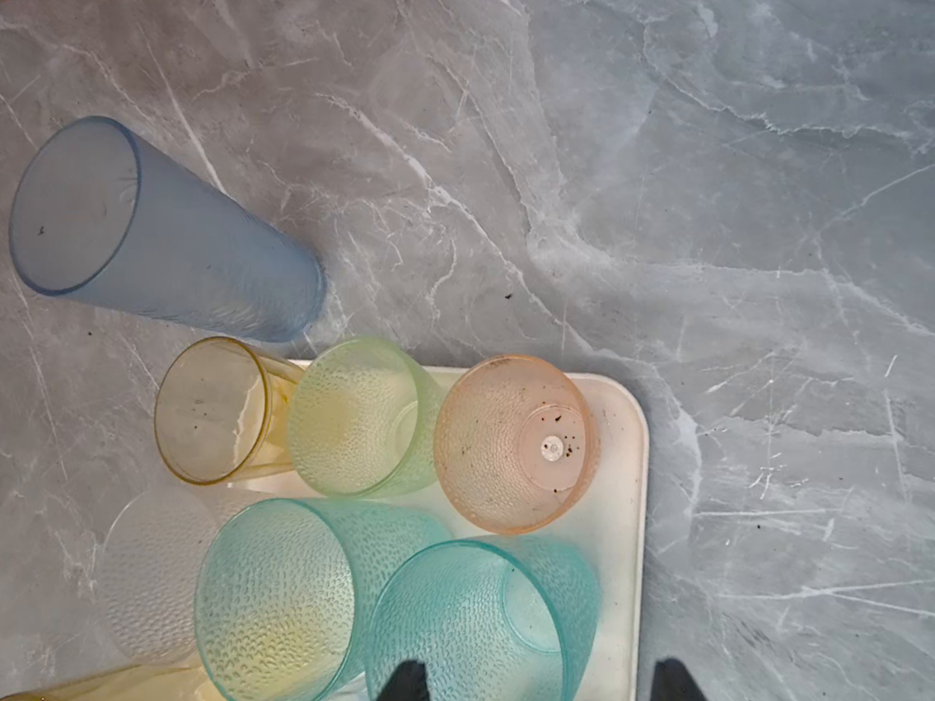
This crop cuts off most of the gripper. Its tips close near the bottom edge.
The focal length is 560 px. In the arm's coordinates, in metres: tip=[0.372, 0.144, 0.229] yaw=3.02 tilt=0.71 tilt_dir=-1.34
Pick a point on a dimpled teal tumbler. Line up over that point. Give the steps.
Dimpled teal tumbler: at (301, 561)
Going straight down, the gripper lands at: (657, 552)
Offset right in the image ≈ -0.131 m
Offset up in the image ≈ 0.005 m
Image right, in the arm's axes = (cos(yaw), sin(yaw)) = (cos(3.02), sin(3.02)) = (-0.993, 0.121)
Image up, in the arm's axes = (-sin(yaw), cos(yaw)) = (-0.121, -0.993)
Move = offset right · image right + offset up · image up = -0.131 · (-0.993, 0.121) + 0.005 · (-0.121, -0.993) = (0.129, -0.021) m
Goal = tip + move = (0.372, 0.144) + (0.129, -0.021) = (0.501, 0.123) m
Distance to move = √(0.129² + (-0.021)²) = 0.131 m
Lined up before moving (within 0.02 m)? 0.131 ≥ 0.02, so no
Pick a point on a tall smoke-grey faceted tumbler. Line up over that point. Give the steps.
Tall smoke-grey faceted tumbler: at (125, 235)
Going straight down, the gripper lands at: (657, 552)
Offset right in the image ≈ -0.214 m
Offset up in the image ≈ 0.136 m
Image right, in the arm's axes = (cos(yaw), sin(yaw)) = (cos(3.02), sin(3.02)) = (-0.993, 0.121)
Image up, in the arm's axes = (-sin(yaw), cos(yaw)) = (-0.121, -0.993)
Move = offset right · image right + offset up · image up = -0.214 · (-0.993, 0.121) + 0.136 · (-0.121, -0.993) = (0.196, -0.161) m
Goal = tip + move = (0.372, 0.144) + (0.196, -0.161) = (0.568, -0.017) m
Distance to move = √(0.196² + (-0.161)²) = 0.254 m
Lined up before moving (within 0.02 m)? 0.254 ≥ 0.02, so no
